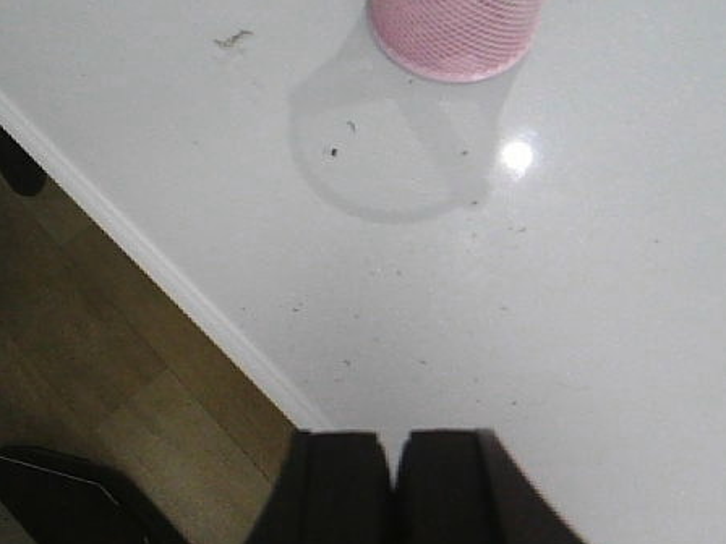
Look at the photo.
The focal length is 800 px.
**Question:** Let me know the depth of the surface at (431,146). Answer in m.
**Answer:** 0.354

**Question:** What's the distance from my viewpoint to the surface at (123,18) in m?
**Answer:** 0.375

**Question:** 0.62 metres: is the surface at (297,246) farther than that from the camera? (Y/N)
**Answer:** N.

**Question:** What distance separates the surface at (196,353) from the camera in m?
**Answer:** 1.127

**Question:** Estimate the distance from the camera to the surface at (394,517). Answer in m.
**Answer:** 0.103

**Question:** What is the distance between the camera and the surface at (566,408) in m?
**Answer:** 0.310

